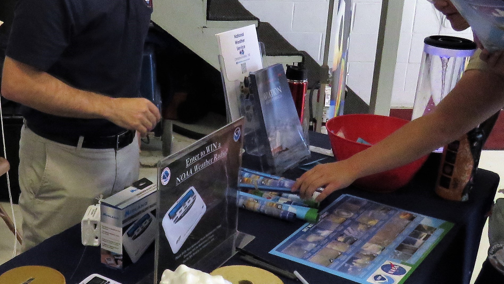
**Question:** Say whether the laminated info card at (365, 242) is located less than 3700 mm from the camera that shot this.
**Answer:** Yes.

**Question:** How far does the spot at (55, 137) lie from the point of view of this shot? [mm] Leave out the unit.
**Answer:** 2124

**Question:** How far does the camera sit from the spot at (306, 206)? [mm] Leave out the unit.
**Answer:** 1713

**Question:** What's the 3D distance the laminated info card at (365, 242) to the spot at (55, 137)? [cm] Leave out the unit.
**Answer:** 81.8

